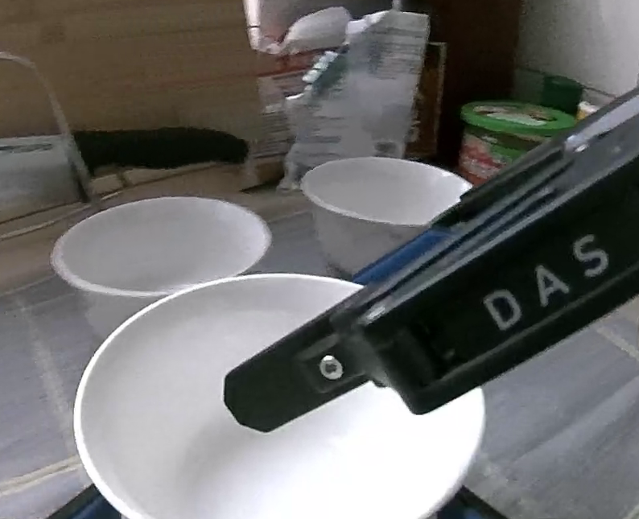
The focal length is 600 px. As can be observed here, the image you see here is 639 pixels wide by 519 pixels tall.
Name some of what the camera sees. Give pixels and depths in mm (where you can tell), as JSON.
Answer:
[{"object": "white bowl", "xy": [280, 446]}, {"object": "food bag", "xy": [368, 92], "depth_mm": 484}]

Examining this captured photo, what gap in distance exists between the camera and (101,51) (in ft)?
1.233

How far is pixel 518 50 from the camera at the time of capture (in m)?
0.591

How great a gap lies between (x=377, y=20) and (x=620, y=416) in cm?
35.3

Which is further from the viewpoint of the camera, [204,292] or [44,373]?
[44,373]

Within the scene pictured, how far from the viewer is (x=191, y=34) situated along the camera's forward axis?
0.414 metres

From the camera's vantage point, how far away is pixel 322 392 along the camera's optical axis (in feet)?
0.375

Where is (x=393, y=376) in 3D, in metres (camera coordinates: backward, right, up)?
(-0.097, 0.012, -0.019)

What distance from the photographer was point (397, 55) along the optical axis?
0.481 meters

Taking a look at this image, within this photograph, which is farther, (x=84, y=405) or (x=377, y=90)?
(x=377, y=90)

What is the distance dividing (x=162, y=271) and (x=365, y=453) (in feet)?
0.692

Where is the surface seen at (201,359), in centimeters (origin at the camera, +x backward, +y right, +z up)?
(-18.5, -3.7, -3.1)

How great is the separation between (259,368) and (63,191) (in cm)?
29.9

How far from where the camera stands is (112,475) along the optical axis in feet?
0.428

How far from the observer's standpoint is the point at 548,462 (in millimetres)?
244

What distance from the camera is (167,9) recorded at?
0.401 metres

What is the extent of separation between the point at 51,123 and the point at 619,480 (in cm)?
38.2

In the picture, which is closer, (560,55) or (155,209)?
(155,209)
